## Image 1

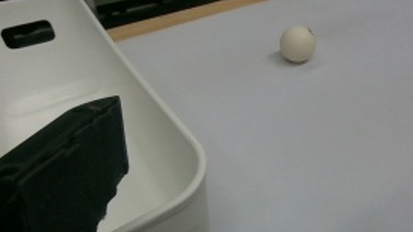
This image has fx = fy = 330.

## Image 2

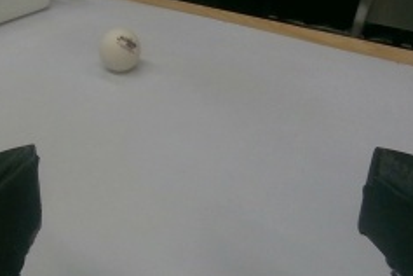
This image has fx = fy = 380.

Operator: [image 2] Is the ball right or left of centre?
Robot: Left
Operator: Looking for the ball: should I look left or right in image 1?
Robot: Right
